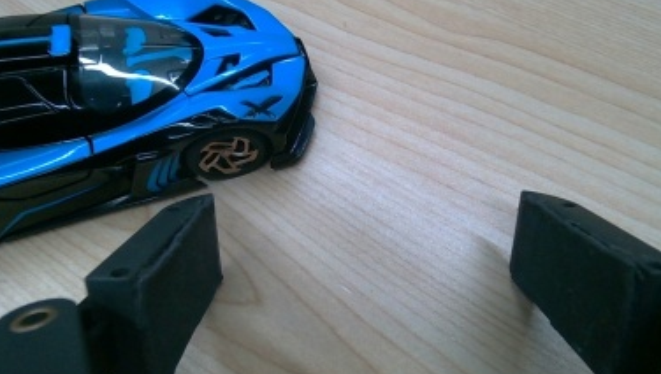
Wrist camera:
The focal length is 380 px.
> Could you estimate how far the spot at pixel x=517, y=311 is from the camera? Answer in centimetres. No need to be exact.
It's 10 cm away.
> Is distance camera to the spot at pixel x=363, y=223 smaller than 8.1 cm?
no
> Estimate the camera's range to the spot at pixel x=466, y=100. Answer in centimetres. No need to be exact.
Approximately 13 cm.
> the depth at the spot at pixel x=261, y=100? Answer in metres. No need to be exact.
0.11 m from the camera.
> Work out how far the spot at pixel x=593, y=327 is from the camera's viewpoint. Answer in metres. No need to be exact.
0.06 m from the camera.
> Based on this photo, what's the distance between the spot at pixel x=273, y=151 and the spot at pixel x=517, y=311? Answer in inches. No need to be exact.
approx 3 in
